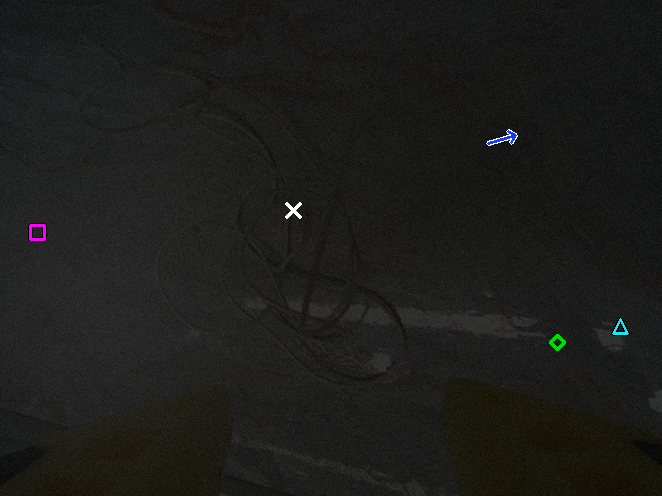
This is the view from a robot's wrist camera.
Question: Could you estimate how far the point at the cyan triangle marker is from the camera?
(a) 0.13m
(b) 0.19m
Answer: a

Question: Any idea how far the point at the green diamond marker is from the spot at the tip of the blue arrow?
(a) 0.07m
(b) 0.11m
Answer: a

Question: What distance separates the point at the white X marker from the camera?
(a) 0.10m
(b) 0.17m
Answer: b

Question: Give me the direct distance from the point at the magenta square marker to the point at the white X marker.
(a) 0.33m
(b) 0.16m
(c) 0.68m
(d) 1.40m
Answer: b

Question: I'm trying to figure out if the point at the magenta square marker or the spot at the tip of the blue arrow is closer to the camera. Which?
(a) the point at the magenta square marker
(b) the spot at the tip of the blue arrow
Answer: b

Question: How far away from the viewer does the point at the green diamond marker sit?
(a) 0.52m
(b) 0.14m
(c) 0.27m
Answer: b

